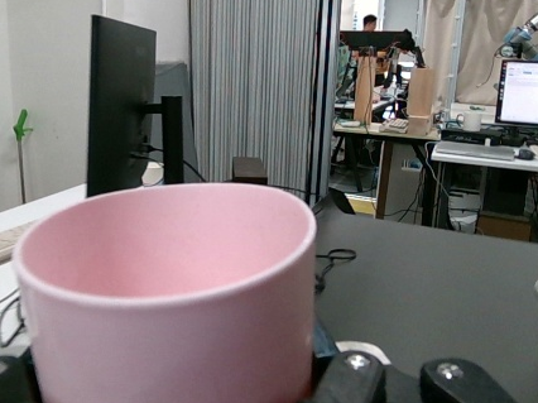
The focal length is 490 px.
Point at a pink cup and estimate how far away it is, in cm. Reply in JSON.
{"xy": [215, 334], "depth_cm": 8.6}
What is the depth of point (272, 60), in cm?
249.8
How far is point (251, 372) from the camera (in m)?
0.091
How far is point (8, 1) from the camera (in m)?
2.443
